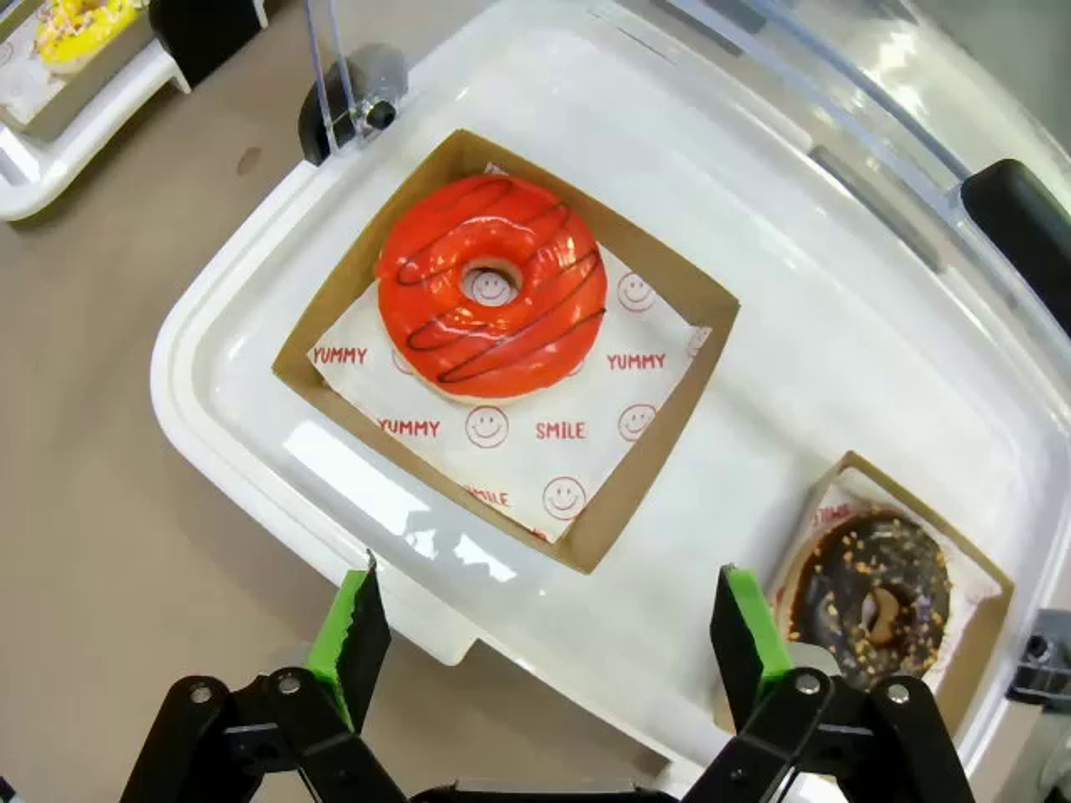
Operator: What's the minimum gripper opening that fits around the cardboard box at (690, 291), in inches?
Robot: 5.8
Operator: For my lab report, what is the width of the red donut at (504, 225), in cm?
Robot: 8.6
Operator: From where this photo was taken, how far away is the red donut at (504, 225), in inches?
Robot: 8.8
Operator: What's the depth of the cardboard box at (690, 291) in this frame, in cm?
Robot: 24.5
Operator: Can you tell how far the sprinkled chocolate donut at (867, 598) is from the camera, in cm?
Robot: 23.1
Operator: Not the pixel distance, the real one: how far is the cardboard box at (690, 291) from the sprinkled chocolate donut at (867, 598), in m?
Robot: 0.156
